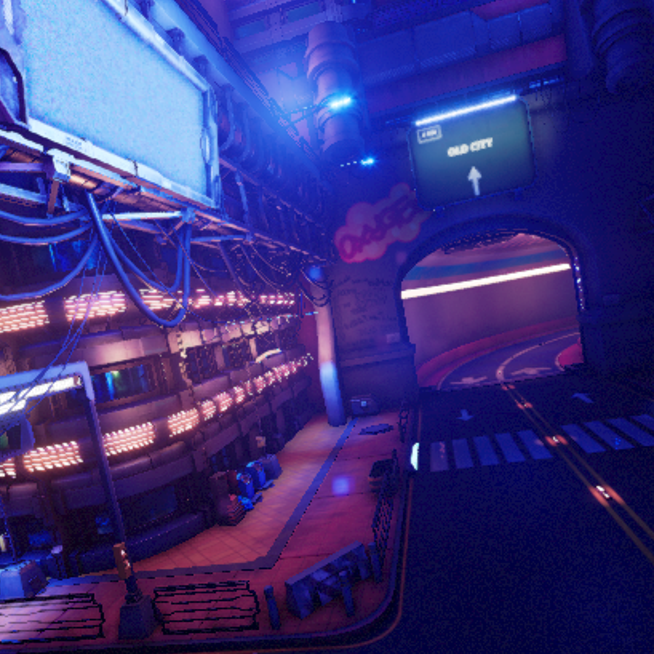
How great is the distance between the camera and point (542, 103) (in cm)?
3357

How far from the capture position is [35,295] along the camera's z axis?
33.8 ft

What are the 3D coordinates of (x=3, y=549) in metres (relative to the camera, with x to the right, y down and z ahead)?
(-10.66, 7.39, 16.38)

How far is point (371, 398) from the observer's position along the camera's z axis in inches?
1368

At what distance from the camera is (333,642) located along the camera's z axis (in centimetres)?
1130

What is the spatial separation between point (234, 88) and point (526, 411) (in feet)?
73.5

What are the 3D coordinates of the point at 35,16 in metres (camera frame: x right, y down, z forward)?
(-4.25, -4.49, 7.85)

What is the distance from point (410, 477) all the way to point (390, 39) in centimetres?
3036

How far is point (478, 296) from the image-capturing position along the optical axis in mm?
62969

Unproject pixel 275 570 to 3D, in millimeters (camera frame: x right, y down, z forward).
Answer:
(-1536, 7400, 14964)

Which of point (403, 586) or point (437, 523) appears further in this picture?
point (437, 523)

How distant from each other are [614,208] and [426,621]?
30.7 metres

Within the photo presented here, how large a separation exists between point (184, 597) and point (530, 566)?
31.8 ft

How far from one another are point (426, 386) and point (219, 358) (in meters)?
22.9

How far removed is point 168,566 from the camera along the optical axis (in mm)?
16562

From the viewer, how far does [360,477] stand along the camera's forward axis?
72.8 feet

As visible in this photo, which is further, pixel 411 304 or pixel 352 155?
pixel 411 304

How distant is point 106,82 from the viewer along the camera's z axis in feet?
31.1

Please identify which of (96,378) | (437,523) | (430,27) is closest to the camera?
(437,523)

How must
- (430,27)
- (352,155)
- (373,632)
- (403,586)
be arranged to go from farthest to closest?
(430,27)
(352,155)
(403,586)
(373,632)

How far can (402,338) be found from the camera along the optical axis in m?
36.9

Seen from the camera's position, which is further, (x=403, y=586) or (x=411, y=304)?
(x=411, y=304)

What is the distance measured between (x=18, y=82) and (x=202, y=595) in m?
13.1
